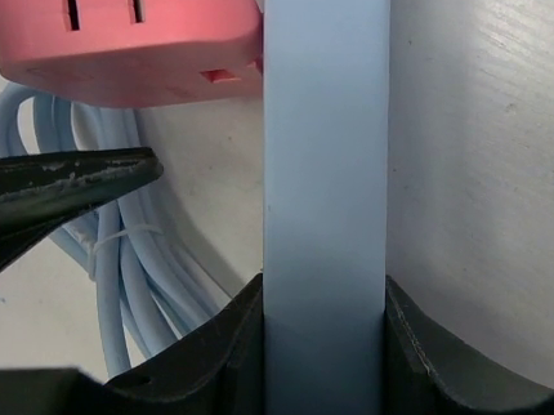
Seen from the camera, the point at x=126, y=382 lies at a depth of 76 millimeters.
The strip near x=326, y=139 sits 108 millimeters from the camera.
For the point at x=307, y=232 versus the point at x=223, y=155, closer to the camera is the point at x=307, y=232.
Taking depth into account, the pink plug near x=120, y=31 and the strip near x=326, y=139 are 45 millimeters apart.
Seen from the camera, the pink plug near x=120, y=31 lies at a depth of 102 millimeters.
